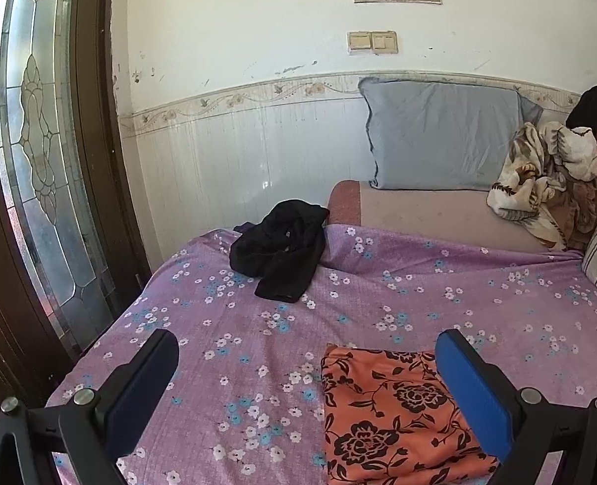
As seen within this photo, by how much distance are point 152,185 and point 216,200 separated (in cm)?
32.8

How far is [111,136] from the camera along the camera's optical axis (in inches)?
39.89

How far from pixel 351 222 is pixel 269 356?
0.45 meters

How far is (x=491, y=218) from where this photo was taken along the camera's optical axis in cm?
76.1

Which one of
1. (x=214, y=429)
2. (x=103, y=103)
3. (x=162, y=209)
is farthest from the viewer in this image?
(x=162, y=209)

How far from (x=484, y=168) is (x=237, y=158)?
88.5 centimetres

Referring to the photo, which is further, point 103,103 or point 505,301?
point 103,103

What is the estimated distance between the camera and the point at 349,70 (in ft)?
3.03

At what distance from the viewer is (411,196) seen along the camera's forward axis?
34.25 inches

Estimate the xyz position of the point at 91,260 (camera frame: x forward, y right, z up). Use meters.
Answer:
(0.959, -0.782, -0.068)

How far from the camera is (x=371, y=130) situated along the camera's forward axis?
2.972ft

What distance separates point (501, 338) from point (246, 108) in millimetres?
1062

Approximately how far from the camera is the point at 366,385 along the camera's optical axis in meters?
0.44

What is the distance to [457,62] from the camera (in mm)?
835

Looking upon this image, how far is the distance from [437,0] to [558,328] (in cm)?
110.5

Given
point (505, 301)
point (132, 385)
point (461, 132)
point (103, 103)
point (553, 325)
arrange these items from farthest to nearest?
1. point (103, 103)
2. point (461, 132)
3. point (505, 301)
4. point (553, 325)
5. point (132, 385)

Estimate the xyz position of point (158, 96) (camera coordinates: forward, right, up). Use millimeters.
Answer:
(1057, -580, 602)

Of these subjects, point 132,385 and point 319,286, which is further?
point 319,286

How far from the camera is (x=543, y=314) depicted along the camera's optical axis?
1.760 feet

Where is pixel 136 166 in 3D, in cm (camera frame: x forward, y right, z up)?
(117.7, -71.1, 33.5)

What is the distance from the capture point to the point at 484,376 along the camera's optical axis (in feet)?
0.24

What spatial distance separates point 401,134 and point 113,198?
110.6 cm

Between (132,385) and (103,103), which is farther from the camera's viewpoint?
(103,103)
